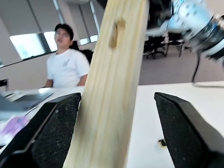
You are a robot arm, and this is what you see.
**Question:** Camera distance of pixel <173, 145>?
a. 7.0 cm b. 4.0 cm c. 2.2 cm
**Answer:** a

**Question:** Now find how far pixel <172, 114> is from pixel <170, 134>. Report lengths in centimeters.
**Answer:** 1.3 cm

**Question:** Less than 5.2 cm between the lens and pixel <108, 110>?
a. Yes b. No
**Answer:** b

